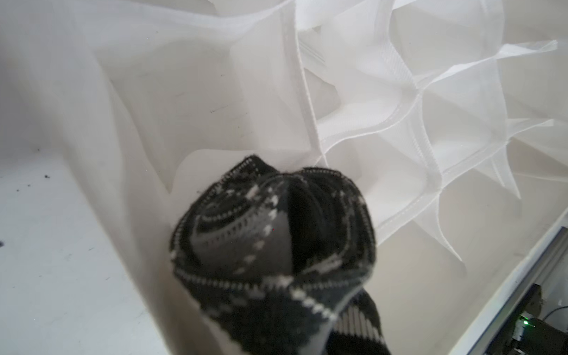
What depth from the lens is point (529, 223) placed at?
0.606 feet

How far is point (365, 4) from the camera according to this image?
0.410ft

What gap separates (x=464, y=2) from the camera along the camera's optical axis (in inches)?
6.44

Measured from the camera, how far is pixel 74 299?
0.454 ft

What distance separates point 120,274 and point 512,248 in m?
0.266

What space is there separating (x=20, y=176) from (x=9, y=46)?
61mm

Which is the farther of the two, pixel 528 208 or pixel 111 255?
pixel 528 208

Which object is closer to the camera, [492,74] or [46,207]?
[46,207]

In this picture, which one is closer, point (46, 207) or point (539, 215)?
point (46, 207)

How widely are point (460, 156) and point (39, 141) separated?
26.7 cm

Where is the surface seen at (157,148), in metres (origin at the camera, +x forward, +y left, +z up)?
(0.148, 0.081, 0.017)

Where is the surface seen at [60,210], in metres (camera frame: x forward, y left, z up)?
(0.130, 0.127, -0.018)

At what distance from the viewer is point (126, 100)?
0.137 metres

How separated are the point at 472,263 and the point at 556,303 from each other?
645 mm

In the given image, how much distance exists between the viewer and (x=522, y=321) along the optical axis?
45.1 cm

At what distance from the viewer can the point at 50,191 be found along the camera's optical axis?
0.127 meters

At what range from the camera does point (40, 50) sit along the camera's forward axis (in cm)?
11.7

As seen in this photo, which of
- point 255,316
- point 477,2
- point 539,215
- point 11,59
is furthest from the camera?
point 539,215

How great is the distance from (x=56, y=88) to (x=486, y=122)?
280 mm

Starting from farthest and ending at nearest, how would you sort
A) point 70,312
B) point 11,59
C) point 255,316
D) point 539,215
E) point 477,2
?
point 539,215, point 477,2, point 70,312, point 11,59, point 255,316

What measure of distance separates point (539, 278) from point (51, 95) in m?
0.798

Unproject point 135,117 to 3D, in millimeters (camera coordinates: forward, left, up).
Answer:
(140, 91, 34)

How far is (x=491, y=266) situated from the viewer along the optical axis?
0.543 ft
